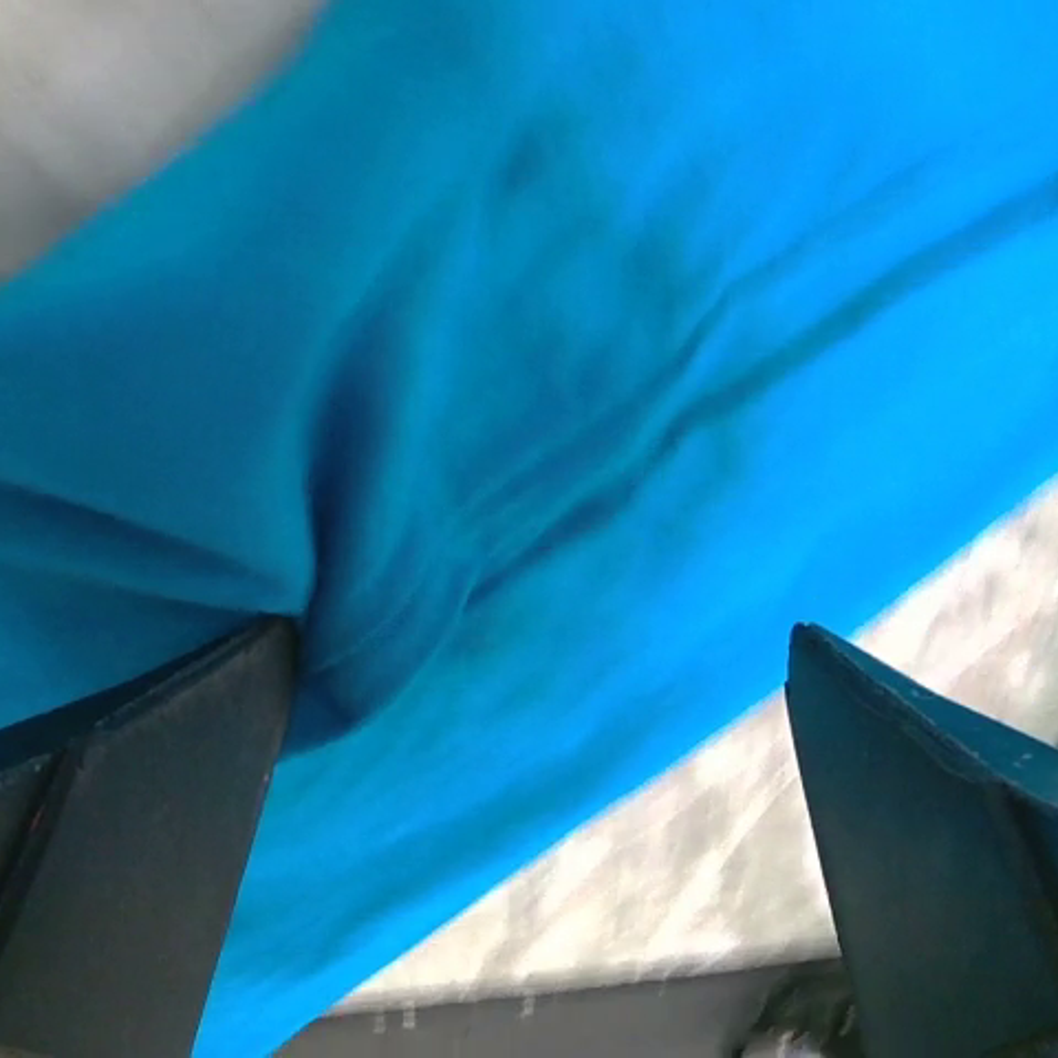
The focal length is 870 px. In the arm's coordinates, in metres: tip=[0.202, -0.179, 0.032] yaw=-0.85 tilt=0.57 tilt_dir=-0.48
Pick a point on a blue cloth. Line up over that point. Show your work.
Blue cloth: at (569, 347)
Going straight down, the gripper lands at: (482, 567)
Gap right in the picture ~ 0.020 m
Gap up in the picture ~ 0.040 m
Picture right, in the arm's axes = (cos(yaw), sin(yaw)) = (cos(-0.85), sin(-0.85)) = (0.660, -0.751)
Picture up, in the arm's axes = (-sin(yaw), cos(yaw)) = (0.751, 0.660)
Move = gap right * picture right + gap up * picture up = 0.020 * (0.660, -0.751) + 0.040 * (0.751, 0.660) = (0.043, 0.011) m
New position = tip + move = (0.202, -0.179) + (0.043, 0.011) = (0.245, -0.168) m
Distance to move = sqrt(0.043**2 + 0.011**2) = 0.044 m
Lined up before the move (within 0.02 m)? 0.044 >= 0.02, so no
